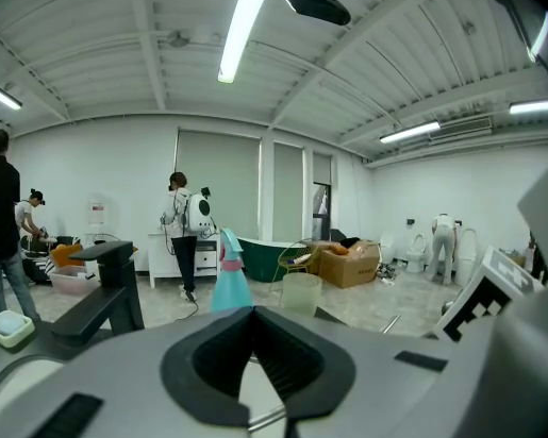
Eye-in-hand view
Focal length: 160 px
Which one's further back, the point at [282, 96] or the point at [259, 166]? Tell me briefly. Answer: My answer is the point at [259, 166].
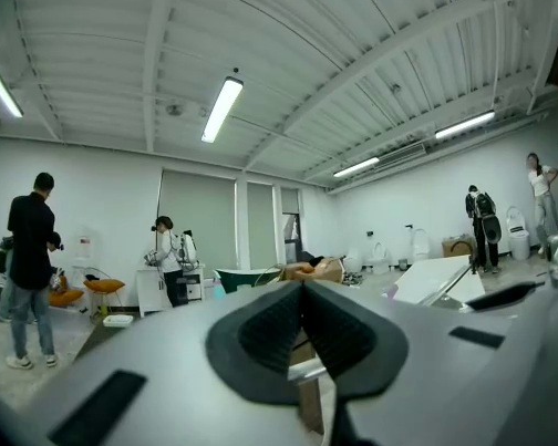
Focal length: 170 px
Which one's further back, the point at [218, 242] or the point at [182, 152]? Tell me briefly. Answer: My answer is the point at [218, 242].
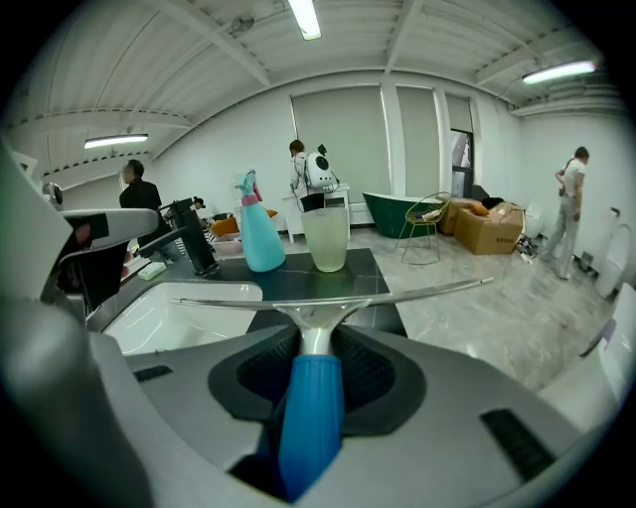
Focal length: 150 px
Which one's further back, the point at [431, 331] or the point at [192, 158]? Tell me briefly. Answer: My answer is the point at [192, 158].
